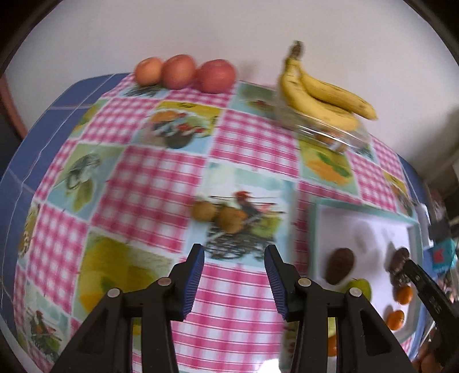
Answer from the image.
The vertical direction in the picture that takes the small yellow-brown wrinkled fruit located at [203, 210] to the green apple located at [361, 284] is down.
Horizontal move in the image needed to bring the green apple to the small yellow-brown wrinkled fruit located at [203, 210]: left.
